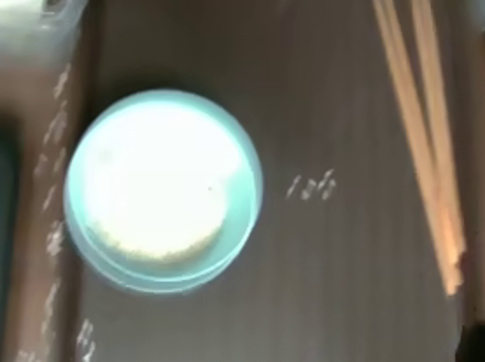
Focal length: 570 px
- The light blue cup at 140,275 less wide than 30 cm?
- Yes
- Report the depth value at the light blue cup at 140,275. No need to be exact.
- Approx. 14 in
